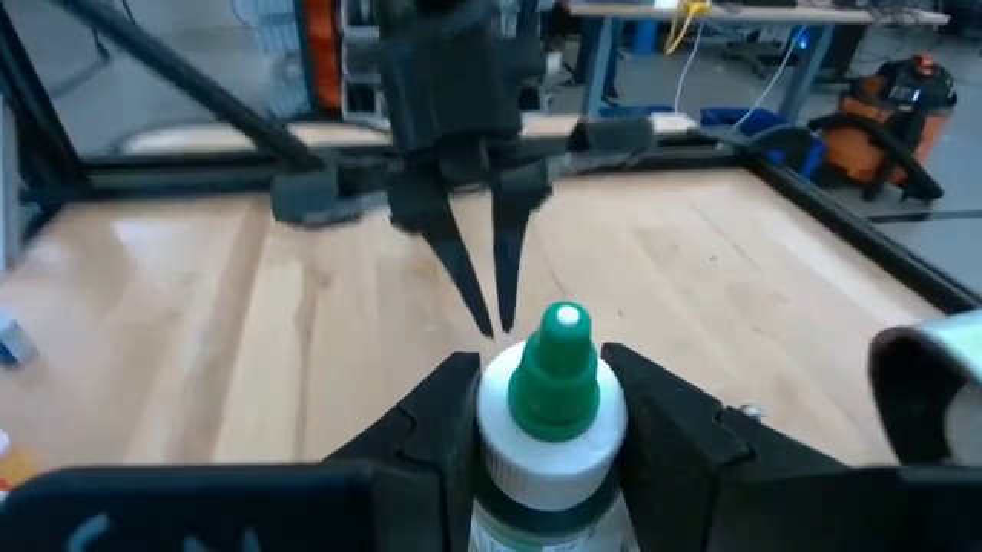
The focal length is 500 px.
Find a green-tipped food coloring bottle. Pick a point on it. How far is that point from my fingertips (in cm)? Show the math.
Where the fingertips would meet: at (541, 362), depth ≈ 10.9 cm
Green-tipped food coloring bottle: at (548, 402), depth ≈ 7.4 cm
Forward = object depth - fingertip depth = 7.4 - 10.9 = -3.5 cm
Right of the fingertips ≈ -0.2 cm
Down from the fingertips ≈ 0.0 cm
Distance = √(forward² + right² + down²) = √((-3.5)² + (-0.2)² + 0.0²) = 3.5 cm
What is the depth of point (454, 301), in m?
0.380
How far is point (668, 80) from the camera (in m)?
3.216
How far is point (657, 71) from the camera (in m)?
3.412
